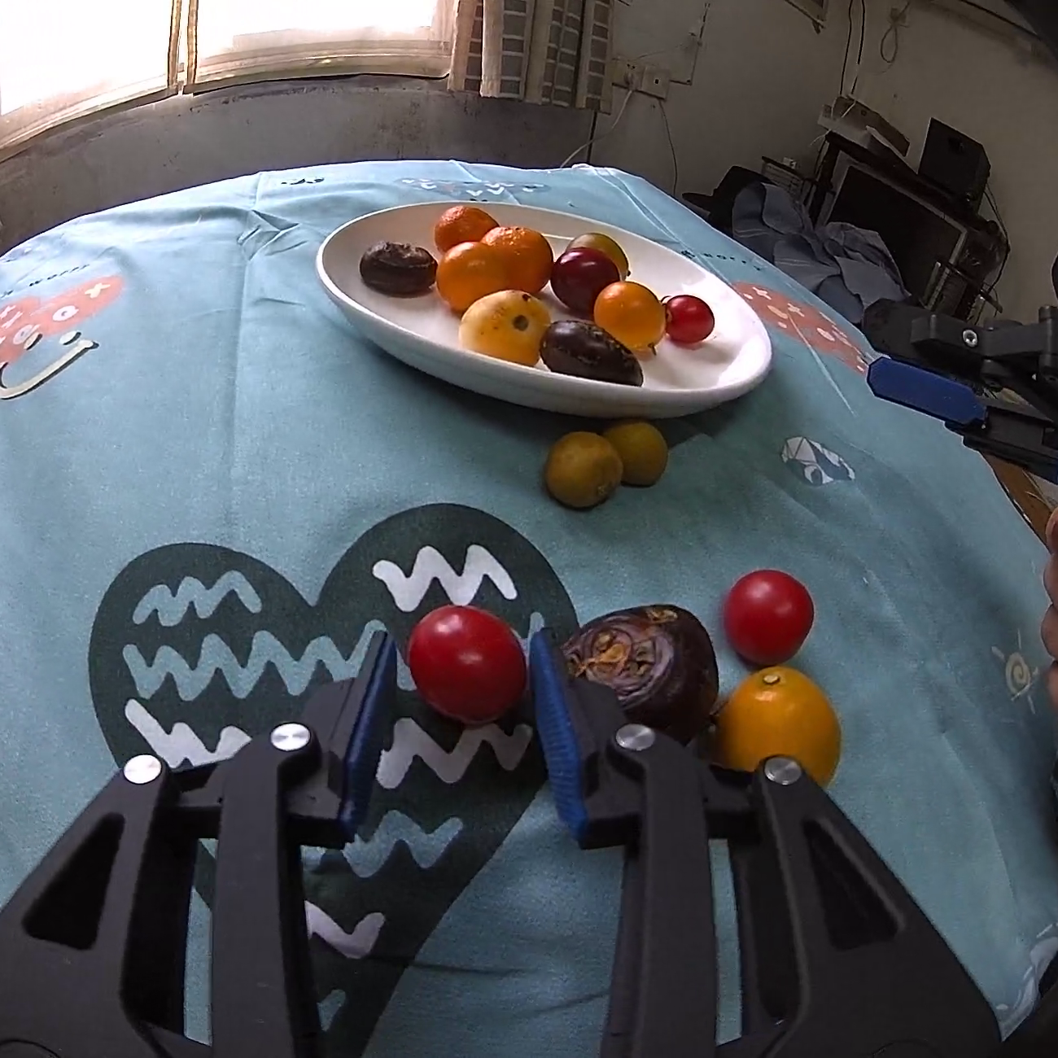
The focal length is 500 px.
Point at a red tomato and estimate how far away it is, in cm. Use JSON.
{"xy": [464, 659], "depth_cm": 11.2}
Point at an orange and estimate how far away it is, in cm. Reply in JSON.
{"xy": [776, 714], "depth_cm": 9.7}
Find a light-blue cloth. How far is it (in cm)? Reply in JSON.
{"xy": [111, 560], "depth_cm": 13.6}
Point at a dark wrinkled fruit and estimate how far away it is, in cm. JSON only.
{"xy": [654, 655], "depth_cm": 11.6}
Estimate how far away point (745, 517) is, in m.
0.18
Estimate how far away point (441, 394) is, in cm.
20.6
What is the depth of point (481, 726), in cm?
12.2
